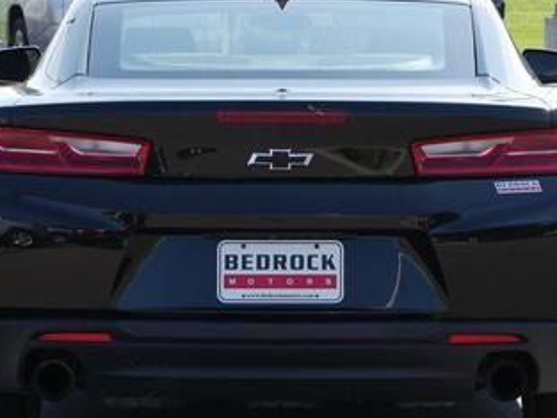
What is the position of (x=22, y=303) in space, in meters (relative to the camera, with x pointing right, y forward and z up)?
(-0.69, 5.95, -0.25)

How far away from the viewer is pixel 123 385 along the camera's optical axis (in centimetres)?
587

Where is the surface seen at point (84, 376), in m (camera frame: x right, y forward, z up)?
(-0.52, 5.90, -0.44)

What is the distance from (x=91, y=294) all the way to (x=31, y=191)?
12.9 inches

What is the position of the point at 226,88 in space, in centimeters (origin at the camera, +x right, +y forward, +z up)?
(-14, 613, 33)

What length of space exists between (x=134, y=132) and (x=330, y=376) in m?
0.83

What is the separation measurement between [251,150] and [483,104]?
0.64m

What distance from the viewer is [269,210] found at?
5.79m

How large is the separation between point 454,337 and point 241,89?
907mm

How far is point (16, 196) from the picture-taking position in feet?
19.5

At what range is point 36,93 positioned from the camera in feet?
20.6

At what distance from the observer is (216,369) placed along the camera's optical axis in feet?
19.0

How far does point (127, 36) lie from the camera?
6.93 metres

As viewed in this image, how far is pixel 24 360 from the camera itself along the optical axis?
19.5 ft

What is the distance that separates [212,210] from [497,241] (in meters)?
0.76

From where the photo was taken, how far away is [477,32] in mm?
6921

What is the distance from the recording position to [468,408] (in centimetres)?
746

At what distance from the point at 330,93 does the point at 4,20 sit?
54.3 feet
